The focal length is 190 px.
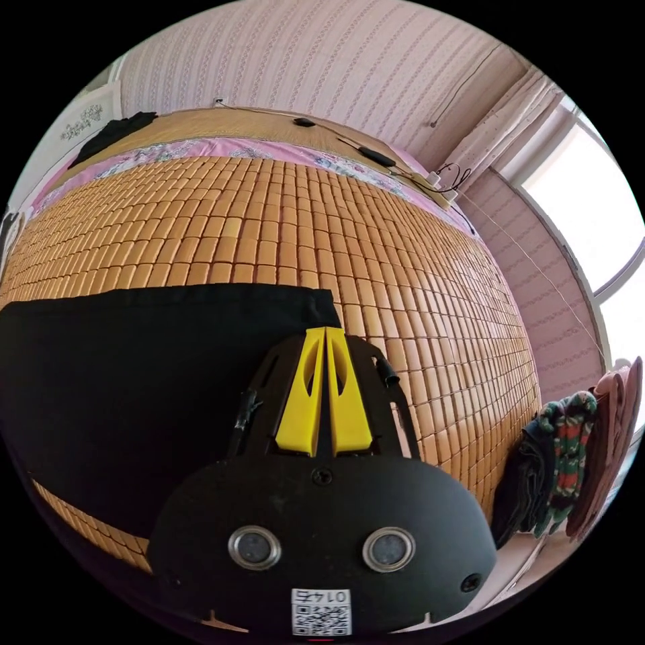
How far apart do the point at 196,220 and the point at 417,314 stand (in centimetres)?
32.0

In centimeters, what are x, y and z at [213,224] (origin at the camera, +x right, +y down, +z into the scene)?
(-14.0, -13.3, 19.2)

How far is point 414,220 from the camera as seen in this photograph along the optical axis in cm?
37.3

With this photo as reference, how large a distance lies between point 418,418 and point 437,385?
54 millimetres

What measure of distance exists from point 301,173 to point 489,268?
636 mm

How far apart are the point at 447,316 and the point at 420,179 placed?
0.642m

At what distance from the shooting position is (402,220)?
344 millimetres

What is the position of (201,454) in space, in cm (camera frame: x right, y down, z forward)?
(-9.2, 9.3, 10.6)

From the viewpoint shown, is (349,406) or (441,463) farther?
(441,463)

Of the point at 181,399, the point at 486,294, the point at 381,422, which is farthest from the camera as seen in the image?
the point at 486,294

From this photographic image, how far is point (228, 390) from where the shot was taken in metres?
0.132

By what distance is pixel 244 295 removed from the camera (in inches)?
6.59

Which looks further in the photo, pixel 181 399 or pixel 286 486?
pixel 181 399

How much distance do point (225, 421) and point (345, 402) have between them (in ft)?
0.345

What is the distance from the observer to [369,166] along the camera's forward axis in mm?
455

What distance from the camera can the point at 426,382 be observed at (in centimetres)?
20.4

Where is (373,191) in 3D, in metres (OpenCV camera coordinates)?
(0.113, -0.323, 0.362)

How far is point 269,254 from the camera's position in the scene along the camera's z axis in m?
0.200

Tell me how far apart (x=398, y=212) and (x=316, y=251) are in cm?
27.5

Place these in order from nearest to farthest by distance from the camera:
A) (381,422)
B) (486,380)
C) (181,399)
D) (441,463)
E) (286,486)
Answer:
(286,486) → (381,422) → (181,399) → (441,463) → (486,380)

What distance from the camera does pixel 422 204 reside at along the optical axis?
1.522 feet

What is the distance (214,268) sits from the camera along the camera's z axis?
0.172m

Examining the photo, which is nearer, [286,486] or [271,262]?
[286,486]
